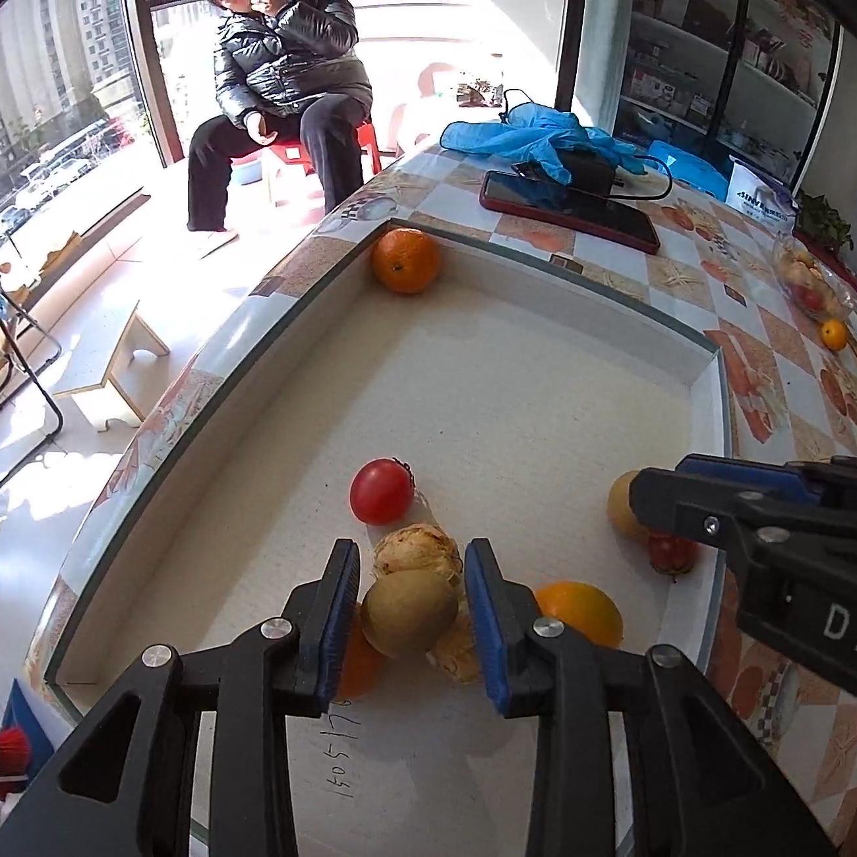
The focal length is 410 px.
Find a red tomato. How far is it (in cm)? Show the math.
Pixel: (381, 489)
Endpoints: (382, 459), (382, 525)
Size in the image = 525 − 459 = 66 px
True size ≈ 2.4 cm
Depth = focal length × true size / size in the image = 410 × 2.4 / 66 = 14.9 cm
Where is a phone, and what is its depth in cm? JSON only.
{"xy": [513, 194], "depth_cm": 28.6}
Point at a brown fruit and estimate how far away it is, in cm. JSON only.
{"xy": [407, 608], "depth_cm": 9.7}
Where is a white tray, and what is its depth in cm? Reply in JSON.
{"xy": [520, 382], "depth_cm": 19.2}
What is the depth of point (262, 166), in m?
1.158
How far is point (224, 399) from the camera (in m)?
0.150
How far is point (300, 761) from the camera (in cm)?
10.9
